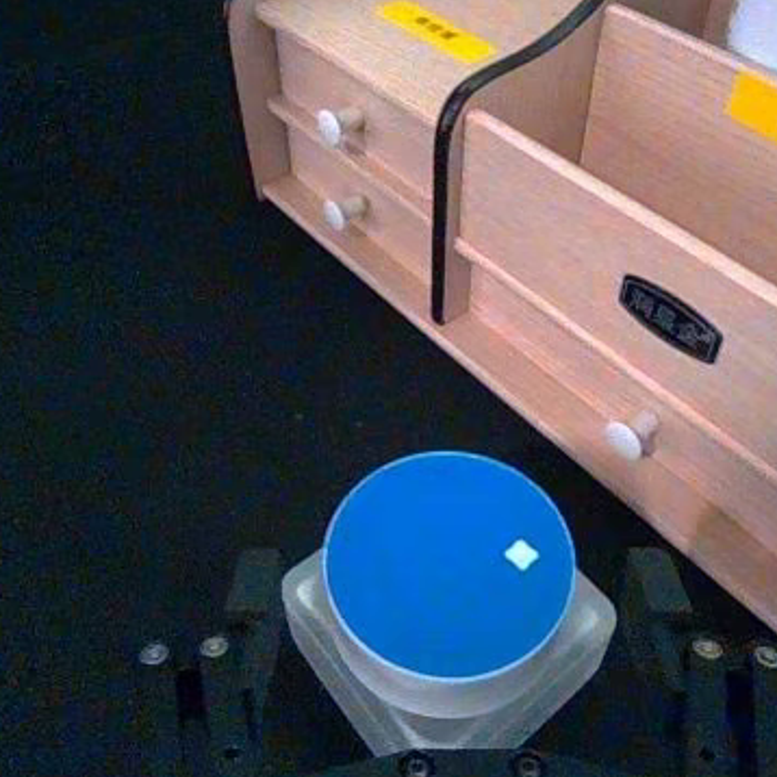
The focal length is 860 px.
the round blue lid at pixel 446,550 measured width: 52 millimetres
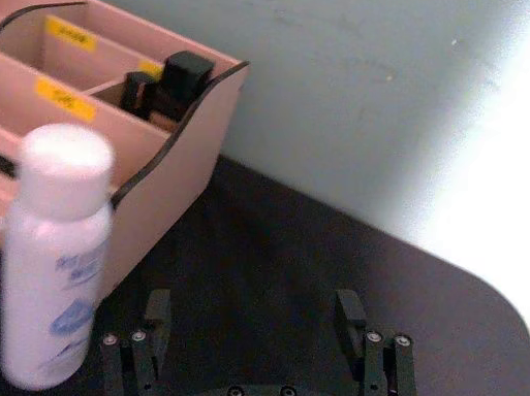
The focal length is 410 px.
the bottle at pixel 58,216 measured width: 42 millimetres
